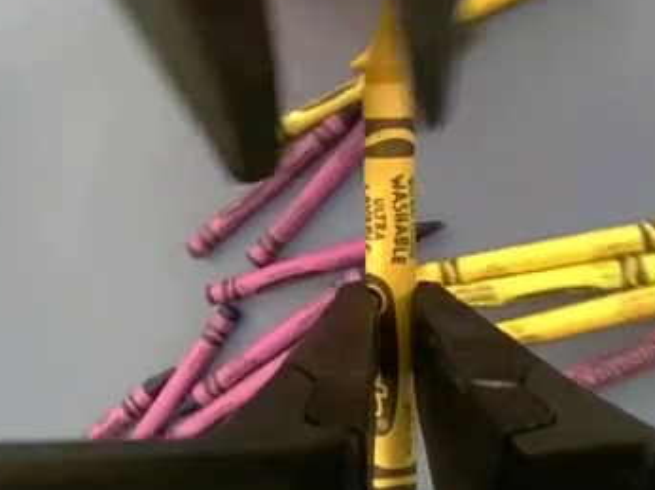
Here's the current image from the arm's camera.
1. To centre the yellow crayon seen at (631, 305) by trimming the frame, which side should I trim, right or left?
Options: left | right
left
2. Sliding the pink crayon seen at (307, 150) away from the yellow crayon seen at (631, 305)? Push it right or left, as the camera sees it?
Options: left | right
left
